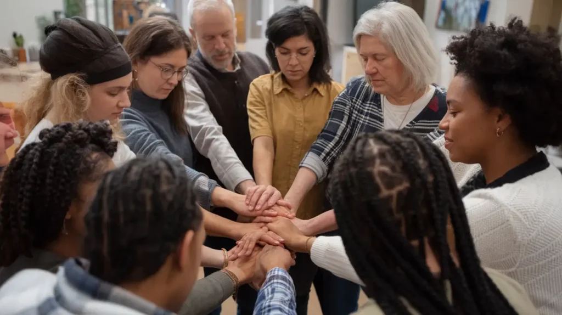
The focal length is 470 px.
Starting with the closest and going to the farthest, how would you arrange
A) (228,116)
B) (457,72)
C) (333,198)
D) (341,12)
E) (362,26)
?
(333,198)
(457,72)
(362,26)
(228,116)
(341,12)

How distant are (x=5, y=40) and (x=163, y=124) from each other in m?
3.22

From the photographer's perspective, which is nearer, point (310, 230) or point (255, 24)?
point (310, 230)

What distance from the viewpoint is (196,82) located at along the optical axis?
2002 millimetres

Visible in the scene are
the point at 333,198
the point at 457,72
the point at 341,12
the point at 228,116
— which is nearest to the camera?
the point at 333,198

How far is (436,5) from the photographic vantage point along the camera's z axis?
3461 millimetres

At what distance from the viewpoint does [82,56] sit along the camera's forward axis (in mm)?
1439

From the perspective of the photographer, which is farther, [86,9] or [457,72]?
[86,9]

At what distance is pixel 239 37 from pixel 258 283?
146 inches

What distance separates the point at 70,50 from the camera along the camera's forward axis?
142cm

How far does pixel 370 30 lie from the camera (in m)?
1.73

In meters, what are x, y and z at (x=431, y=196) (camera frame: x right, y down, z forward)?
(0.28, 0.07, 0.88)

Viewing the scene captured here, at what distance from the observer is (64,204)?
3.29 ft

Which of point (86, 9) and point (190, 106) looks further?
point (86, 9)

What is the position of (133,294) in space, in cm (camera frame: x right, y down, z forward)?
(-25, 23, 81)

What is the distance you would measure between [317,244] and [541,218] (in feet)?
2.09

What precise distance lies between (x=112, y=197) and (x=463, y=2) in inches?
116

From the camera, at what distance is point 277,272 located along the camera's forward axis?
1355 mm

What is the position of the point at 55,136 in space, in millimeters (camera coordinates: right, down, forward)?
(-501, -46, 1053)

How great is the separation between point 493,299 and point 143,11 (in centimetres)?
437

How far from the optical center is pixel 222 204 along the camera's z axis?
183 cm

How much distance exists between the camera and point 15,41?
165 inches

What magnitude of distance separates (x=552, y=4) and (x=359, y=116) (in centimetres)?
161
